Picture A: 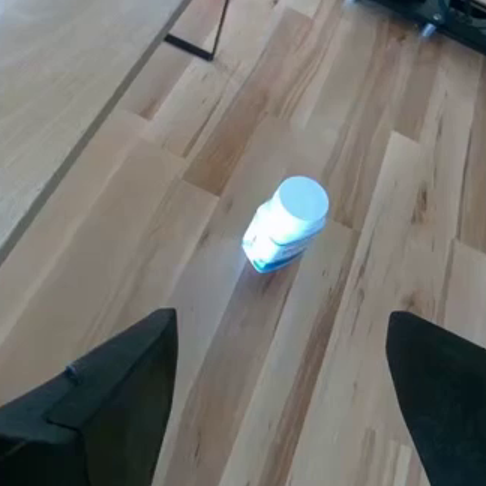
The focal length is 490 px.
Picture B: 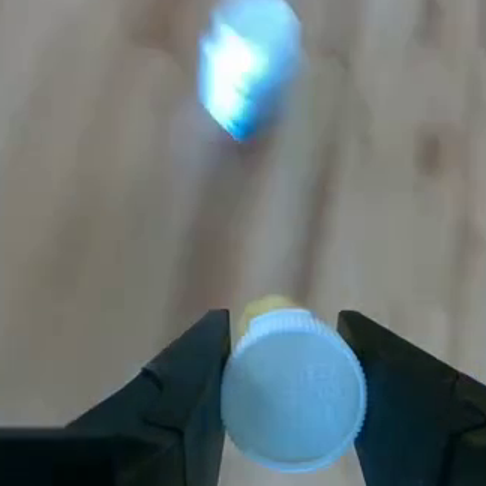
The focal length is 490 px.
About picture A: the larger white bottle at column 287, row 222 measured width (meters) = 0.047
